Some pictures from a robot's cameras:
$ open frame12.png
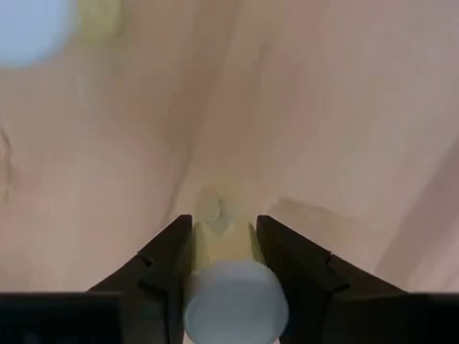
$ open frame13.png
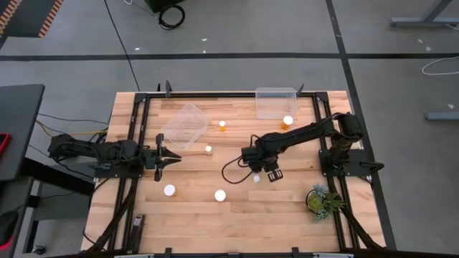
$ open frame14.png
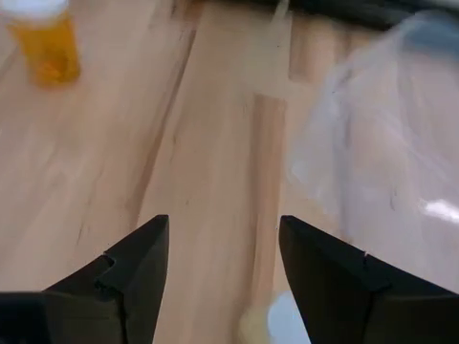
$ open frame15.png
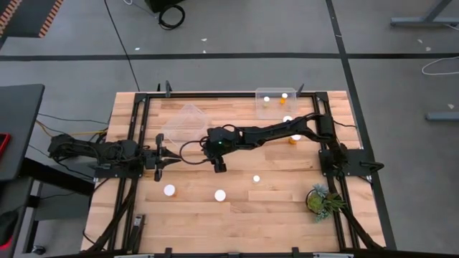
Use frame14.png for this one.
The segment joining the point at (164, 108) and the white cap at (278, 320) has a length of 6.8 in.
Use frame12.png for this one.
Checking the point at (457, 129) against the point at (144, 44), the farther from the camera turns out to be the point at (457, 129).
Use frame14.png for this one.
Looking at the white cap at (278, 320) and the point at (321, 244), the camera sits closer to the point at (321, 244).
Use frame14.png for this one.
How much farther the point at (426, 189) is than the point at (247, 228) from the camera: 2.1 in.
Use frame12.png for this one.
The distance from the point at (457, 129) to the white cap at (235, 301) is 5.4 in.
